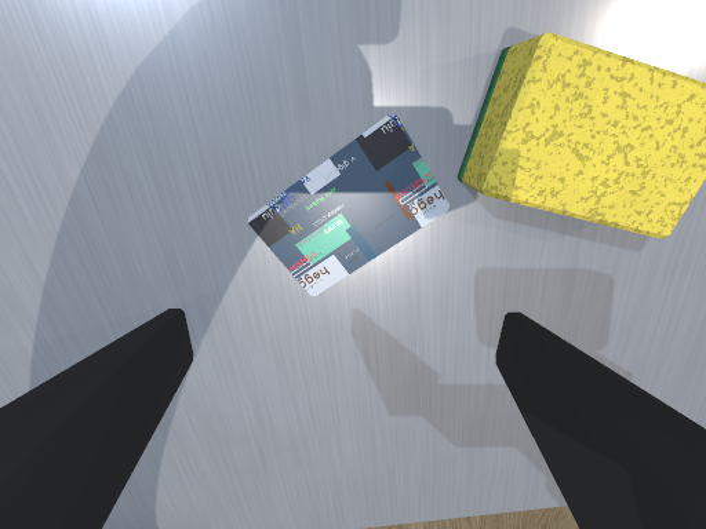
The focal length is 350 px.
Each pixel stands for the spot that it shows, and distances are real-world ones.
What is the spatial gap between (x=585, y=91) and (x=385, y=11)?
3.20 inches

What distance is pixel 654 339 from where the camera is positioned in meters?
0.213

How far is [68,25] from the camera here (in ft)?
0.446

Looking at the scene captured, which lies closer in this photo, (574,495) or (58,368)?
(574,495)

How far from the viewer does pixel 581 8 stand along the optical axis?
14.2 centimetres

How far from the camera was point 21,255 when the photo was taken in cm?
17.2

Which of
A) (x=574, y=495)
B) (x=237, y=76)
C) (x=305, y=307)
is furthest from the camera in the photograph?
(x=305, y=307)

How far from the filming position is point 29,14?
0.439 ft

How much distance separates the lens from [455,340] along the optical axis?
20.6 centimetres

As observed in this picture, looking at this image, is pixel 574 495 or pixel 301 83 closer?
pixel 574 495

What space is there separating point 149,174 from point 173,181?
0.034ft

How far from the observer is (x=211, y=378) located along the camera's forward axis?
0.684 ft

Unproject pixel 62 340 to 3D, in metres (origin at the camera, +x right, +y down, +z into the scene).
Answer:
(-0.161, 0.042, 0.193)

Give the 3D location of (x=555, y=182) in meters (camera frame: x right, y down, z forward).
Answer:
(0.079, -0.032, 0.136)

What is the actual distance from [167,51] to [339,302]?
136mm

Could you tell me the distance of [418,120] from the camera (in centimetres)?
15.6

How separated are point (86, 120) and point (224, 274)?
0.088m
